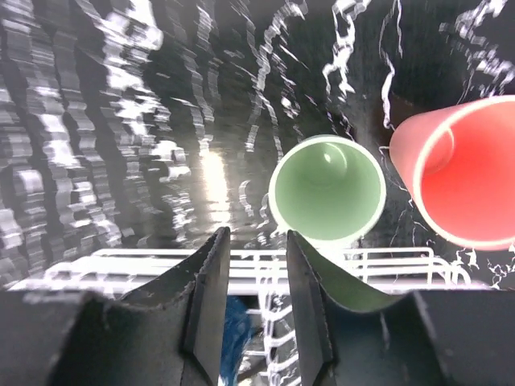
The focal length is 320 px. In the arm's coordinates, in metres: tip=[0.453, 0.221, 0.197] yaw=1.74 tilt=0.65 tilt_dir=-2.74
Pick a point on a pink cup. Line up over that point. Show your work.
Pink cup: pixel (453, 153)
Spot straight below the gripper: (277, 197)
Gap right in the image ≈ 0.153 m
Gap up in the image ≈ 0.022 m
Image right, in the arm's axes = (cos(yaw), sin(yaw)) = (cos(1.74), sin(1.74)) = (-0.168, 0.986)
Image up, in the arm's axes = (-sin(yaw), cos(yaw)) = (-0.986, -0.168)
Move = gap right * image right + gap up * image up = 0.153 * (-0.168, 0.986) + 0.022 * (-0.986, -0.168) = (-0.047, 0.147) m
Target = tip + move = (0.453, 0.221) + (-0.047, 0.147) = (0.406, 0.368) m
Length of the move = sqrt((-0.047)^2 + 0.147^2) = 0.154 m
Already lined up (within 0.02 m)? 0.154 >= 0.02, so no
